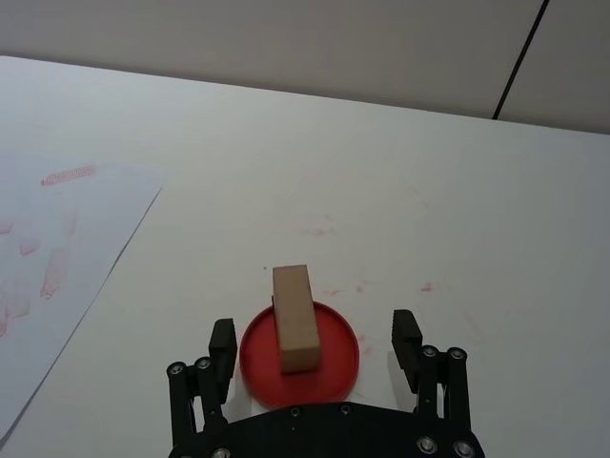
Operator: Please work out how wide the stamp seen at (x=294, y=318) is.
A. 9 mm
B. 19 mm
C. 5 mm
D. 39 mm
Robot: B
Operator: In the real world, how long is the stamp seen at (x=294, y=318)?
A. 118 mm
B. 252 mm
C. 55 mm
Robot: C
